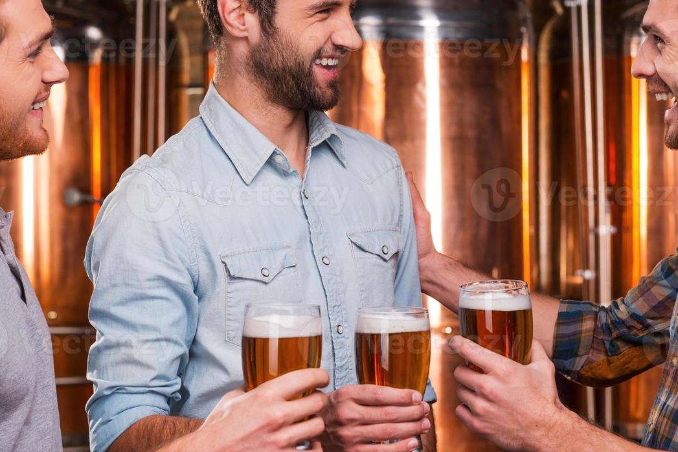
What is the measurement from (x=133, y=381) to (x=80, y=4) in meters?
3.24

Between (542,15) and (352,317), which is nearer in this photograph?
(352,317)

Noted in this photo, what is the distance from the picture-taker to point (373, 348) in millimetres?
1350

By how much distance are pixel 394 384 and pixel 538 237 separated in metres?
4.93

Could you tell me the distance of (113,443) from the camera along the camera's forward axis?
1.57m

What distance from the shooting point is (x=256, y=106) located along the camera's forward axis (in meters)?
1.87

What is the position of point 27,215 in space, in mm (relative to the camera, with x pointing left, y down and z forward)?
(1451, -47, 4332)

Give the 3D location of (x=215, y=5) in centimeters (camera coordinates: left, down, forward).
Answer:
(26, -46, 193)

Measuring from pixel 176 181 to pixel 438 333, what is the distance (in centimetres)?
225

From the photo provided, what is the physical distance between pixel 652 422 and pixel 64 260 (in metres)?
3.30

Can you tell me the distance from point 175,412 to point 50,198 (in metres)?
2.87

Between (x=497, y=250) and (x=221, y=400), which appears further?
(x=497, y=250)

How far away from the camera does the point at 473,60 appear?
3.79 metres

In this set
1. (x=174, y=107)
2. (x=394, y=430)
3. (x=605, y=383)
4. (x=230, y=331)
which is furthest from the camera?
(x=174, y=107)

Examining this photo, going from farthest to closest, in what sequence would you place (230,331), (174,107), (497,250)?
(174,107) → (497,250) → (230,331)

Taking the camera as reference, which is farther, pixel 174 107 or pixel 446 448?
pixel 174 107

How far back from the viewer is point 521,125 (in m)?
3.98

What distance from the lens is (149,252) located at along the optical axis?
162 centimetres

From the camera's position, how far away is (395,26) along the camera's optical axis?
3.63 metres

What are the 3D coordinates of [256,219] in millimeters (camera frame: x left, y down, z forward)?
(154, -12, 1731)

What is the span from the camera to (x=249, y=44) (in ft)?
6.22

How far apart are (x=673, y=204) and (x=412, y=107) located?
1.53 m

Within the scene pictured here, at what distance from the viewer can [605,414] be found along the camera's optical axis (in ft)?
15.0
